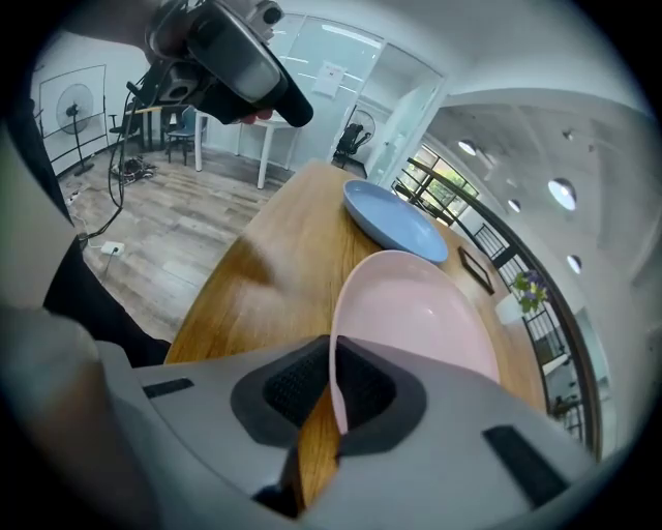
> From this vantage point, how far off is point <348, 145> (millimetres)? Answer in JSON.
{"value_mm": 3489}
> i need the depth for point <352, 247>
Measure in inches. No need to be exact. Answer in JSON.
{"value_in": 8}
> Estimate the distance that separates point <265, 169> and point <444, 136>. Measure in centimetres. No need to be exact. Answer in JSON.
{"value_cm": 480}
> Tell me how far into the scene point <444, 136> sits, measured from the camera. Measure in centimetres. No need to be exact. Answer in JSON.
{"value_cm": 304}
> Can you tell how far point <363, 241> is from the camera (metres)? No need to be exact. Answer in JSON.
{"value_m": 0.23}
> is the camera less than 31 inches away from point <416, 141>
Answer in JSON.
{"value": false}
